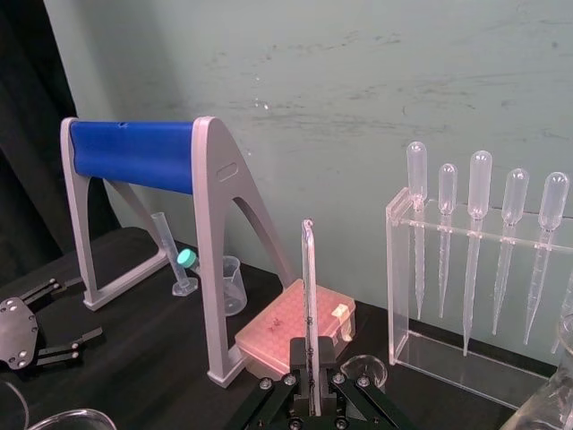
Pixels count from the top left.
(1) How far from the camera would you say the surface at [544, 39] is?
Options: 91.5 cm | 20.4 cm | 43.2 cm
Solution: 43.2 cm
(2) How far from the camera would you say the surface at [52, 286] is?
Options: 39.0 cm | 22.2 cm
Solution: 39.0 cm
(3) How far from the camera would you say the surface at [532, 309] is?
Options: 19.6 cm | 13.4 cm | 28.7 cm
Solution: 28.7 cm
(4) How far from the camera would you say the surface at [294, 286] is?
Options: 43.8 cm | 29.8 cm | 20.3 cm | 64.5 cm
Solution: 43.8 cm
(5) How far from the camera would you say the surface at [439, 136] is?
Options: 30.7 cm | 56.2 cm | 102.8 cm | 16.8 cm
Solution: 56.2 cm
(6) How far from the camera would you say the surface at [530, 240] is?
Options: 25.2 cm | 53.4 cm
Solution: 25.2 cm
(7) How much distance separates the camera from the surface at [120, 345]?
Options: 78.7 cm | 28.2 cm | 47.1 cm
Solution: 47.1 cm
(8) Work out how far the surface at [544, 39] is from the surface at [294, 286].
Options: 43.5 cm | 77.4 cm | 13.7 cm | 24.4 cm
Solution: 43.5 cm
